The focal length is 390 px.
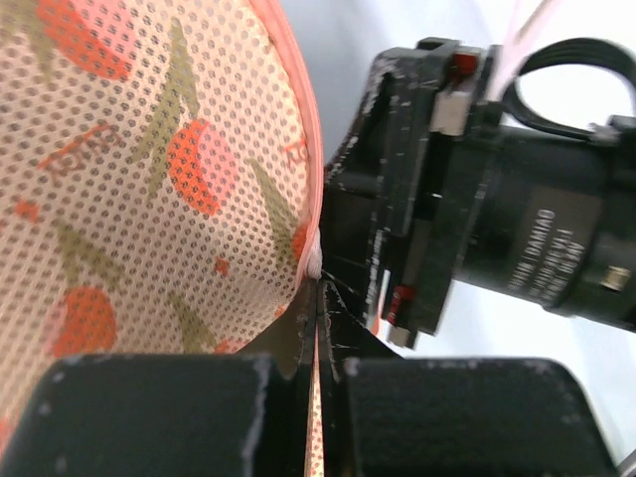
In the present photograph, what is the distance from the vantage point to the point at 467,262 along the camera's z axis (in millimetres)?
120

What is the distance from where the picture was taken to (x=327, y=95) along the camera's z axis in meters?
0.208

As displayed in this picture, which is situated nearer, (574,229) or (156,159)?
(574,229)

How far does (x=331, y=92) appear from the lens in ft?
0.683

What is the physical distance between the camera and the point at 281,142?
14.6 cm

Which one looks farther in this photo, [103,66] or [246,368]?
[103,66]

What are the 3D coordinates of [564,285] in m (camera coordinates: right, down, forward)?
(0.070, 0.013, 0.111)

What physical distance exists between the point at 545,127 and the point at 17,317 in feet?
0.593

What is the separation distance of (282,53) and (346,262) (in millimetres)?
81

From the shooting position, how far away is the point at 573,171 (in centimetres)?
10.6

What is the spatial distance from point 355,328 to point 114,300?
9.6 cm

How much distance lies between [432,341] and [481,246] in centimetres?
15.5

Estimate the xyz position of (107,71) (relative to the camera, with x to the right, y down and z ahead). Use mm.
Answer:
(-73, -59, 132)

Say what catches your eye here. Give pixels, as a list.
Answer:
- printed mesh (148, 199)

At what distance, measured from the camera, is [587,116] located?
0.261 meters

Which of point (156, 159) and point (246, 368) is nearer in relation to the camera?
point (246, 368)

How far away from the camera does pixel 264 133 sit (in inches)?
5.70

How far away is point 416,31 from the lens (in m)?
0.217
